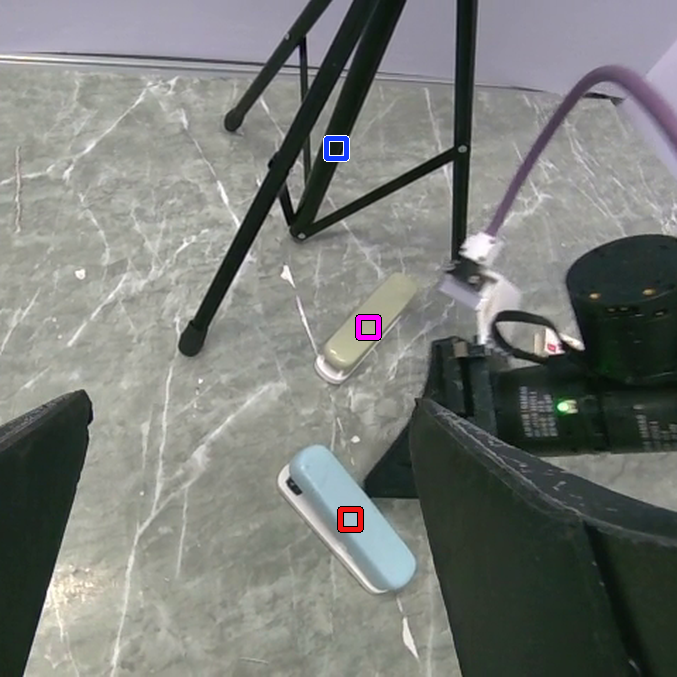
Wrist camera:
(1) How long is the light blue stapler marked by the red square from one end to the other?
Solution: 10.7 cm.
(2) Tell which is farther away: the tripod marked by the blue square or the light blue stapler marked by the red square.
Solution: The tripod.
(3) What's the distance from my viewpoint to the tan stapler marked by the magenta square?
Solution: 43.4 cm.
